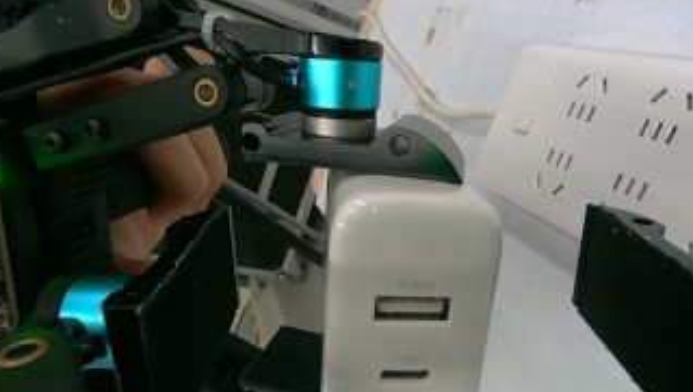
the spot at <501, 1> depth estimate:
349 mm
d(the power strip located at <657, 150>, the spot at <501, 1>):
203 mm
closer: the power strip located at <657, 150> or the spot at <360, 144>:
The spot at <360, 144>
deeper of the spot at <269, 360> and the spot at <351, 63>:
The spot at <269, 360>
